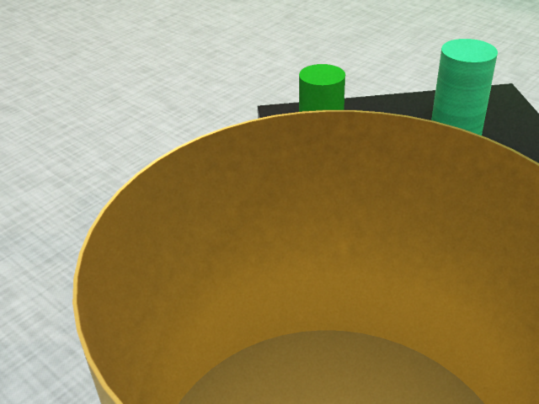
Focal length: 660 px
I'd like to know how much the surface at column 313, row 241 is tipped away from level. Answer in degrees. 89
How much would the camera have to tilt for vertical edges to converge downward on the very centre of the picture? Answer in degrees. 52
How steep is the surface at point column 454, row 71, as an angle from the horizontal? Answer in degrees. 90
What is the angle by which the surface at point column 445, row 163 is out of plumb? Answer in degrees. 1
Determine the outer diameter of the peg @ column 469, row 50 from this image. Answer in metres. 0.03
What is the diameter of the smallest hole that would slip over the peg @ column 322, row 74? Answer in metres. 0.02
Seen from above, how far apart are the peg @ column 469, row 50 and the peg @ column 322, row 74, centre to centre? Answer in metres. 0.08
